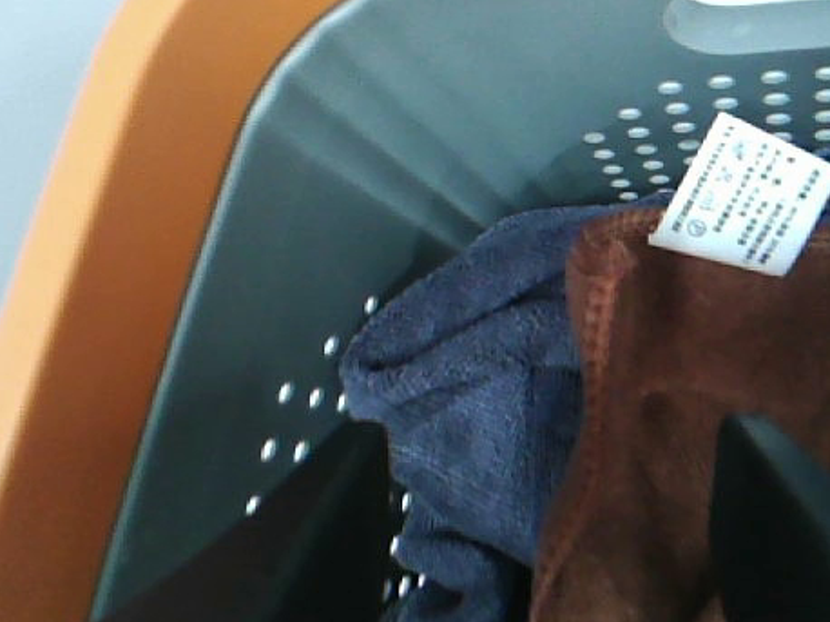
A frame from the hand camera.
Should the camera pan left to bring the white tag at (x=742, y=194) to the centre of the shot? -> no
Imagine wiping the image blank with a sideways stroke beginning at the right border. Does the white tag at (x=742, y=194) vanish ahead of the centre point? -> yes
